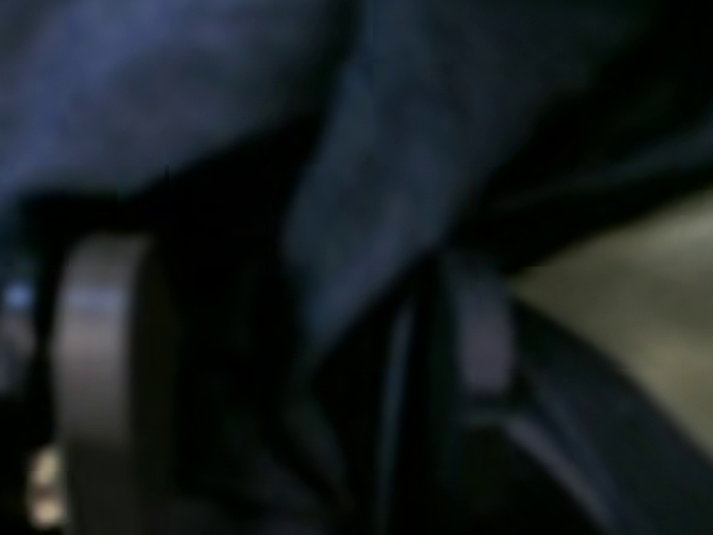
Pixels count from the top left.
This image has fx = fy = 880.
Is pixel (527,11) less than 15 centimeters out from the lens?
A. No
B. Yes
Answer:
B
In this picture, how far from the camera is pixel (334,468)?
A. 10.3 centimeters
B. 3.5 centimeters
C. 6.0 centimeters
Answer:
A
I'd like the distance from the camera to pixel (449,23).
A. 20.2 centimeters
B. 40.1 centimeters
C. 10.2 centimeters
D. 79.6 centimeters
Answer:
C
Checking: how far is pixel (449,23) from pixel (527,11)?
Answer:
0.9 centimeters
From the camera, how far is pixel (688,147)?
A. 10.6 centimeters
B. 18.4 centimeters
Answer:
A
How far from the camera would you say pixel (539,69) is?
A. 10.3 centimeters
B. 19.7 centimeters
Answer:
A
